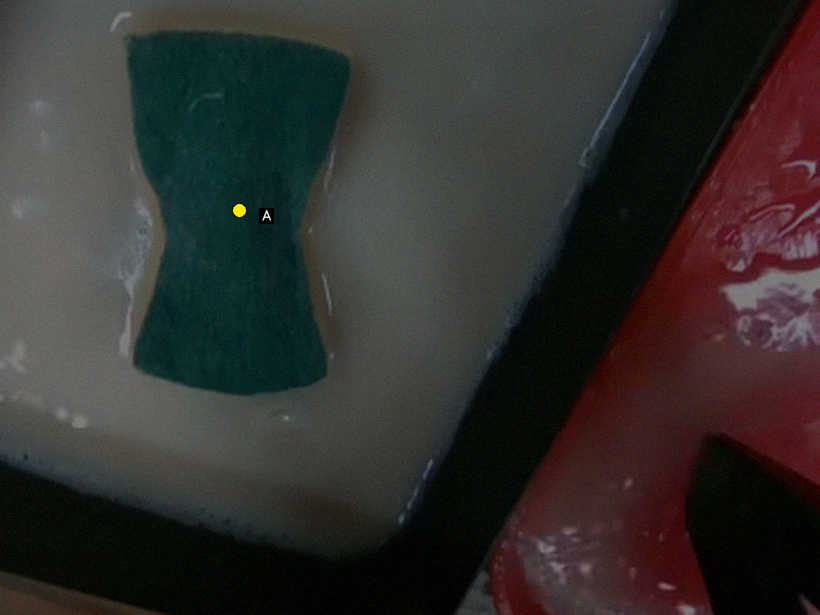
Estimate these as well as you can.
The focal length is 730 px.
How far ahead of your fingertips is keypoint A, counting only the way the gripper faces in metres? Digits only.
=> 0.094
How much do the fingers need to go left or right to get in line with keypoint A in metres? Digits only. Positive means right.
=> -0.021
